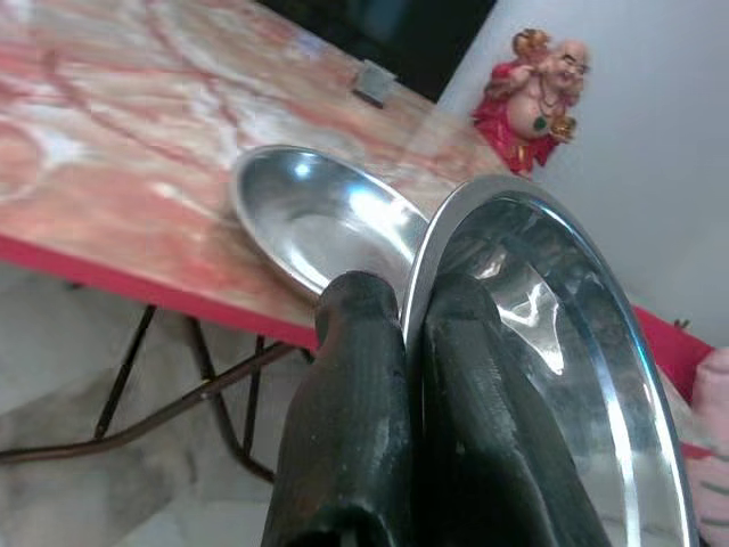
From the lens, pixel x=134, y=219 is about 26.6cm away.
In camera coordinates, pixel x=303, y=277 has a depth of 26.7cm.
Measured from the camera, pixel x=427, y=180 is 58.8cm away.
The segment joining pixel x=54, y=449 and pixel x=427, y=180 has a length of 70.7cm.
From the viewpoint of this photo, pixel x=547, y=423 is 6.2cm away.
The camera is separated from pixel x=54, y=449 by 72.3cm.
Measured from the camera, pixel x=578, y=319 is 18.7cm away.
